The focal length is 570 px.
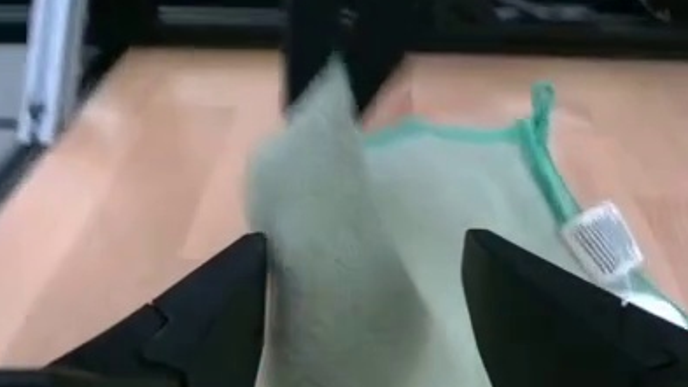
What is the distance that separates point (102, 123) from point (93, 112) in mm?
15

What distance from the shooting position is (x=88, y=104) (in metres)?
0.313

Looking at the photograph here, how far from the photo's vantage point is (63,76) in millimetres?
293

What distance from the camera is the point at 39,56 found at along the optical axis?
0.287 meters

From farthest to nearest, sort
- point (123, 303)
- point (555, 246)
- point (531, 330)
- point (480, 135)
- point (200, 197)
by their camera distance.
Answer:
point (480, 135) → point (200, 197) → point (555, 246) → point (123, 303) → point (531, 330)

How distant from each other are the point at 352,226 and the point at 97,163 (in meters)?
0.209

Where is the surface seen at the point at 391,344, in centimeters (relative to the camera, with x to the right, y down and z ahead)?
(0.9, 2.9, 11.2)

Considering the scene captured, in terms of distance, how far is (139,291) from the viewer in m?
0.210

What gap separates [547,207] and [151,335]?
209mm

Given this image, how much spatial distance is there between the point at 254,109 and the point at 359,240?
0.710 feet

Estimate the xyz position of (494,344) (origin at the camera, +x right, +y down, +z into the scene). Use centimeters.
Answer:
(2.4, 2.4, 9.5)

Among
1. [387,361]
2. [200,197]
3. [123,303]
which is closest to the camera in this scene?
[387,361]

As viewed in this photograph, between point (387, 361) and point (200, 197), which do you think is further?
point (200, 197)

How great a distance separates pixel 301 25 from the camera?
100 millimetres

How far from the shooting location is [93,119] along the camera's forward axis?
300 millimetres

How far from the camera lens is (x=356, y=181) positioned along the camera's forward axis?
4.03 inches

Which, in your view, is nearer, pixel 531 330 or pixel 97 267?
pixel 531 330

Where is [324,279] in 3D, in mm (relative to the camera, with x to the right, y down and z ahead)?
(-4, 15, 103)

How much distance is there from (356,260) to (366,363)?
2.2cm

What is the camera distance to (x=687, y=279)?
0.216m

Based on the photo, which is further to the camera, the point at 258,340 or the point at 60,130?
the point at 60,130

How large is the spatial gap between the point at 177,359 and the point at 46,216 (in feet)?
0.703

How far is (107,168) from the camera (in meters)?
0.267
